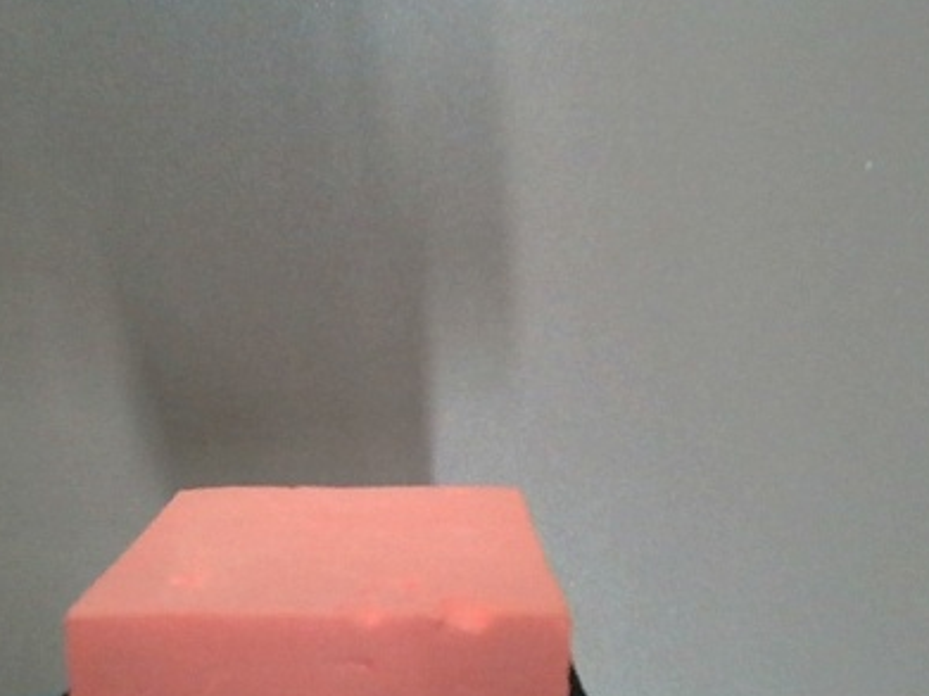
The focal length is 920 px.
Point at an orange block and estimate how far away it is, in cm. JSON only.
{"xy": [321, 673], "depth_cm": 11.0}
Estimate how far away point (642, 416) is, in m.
0.234
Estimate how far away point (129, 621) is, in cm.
11.0
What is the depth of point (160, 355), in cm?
22.7
